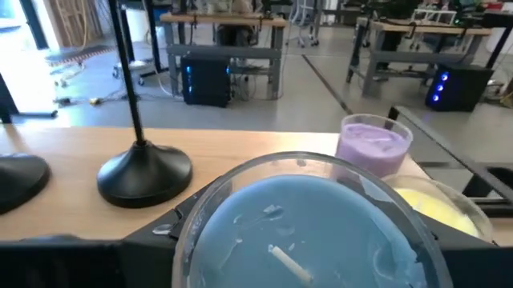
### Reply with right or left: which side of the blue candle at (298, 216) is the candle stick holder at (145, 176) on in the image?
left

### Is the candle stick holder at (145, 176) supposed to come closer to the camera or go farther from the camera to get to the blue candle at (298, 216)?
closer

